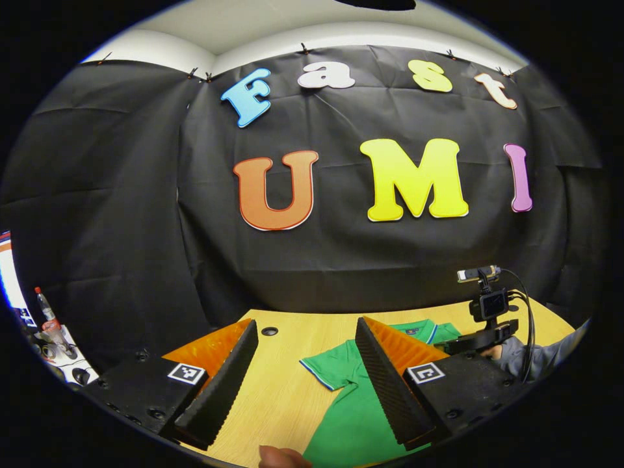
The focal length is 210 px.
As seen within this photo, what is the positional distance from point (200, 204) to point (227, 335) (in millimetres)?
737

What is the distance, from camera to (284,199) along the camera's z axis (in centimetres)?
71.9

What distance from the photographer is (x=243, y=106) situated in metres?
0.734

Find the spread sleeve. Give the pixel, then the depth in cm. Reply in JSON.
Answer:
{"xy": [331, 370], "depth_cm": 35.0}

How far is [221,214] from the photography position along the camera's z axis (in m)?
0.736

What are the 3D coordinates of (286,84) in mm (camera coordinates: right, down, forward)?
(-108, -761, 695)

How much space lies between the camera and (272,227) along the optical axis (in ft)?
2.376

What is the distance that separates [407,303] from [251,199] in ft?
2.319

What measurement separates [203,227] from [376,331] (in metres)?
0.755

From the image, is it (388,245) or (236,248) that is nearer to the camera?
(388,245)

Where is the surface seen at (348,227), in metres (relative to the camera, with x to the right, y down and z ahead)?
(0.117, -0.025, 0.664)

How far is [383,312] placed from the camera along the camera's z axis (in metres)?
0.648

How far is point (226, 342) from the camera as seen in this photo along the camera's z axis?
4.03 inches

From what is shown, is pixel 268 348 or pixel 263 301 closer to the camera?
pixel 268 348

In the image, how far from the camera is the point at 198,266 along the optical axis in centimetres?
72.9

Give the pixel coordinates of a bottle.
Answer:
[45, 311]

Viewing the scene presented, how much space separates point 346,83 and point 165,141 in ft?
2.611

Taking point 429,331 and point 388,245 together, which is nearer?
point 429,331

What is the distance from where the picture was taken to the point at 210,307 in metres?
0.743
